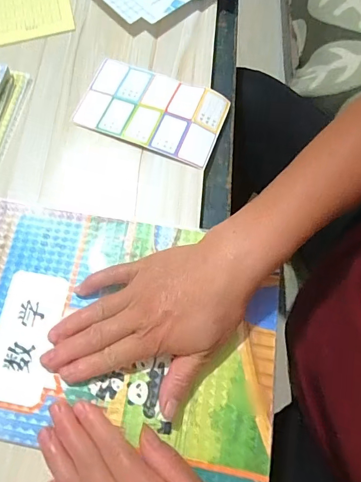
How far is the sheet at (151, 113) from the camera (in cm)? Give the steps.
Endpoints: (88, 87), (219, 134)
Real size ~ 14.4 cm
Size in the image = sqrt((219 - 88)**2 + (134 - 87)**2) = 139 px
Focal length ~ 370 px
Distance = focal length * real size / size in the image = 370 * 14.4 / 139 = 38.3 cm
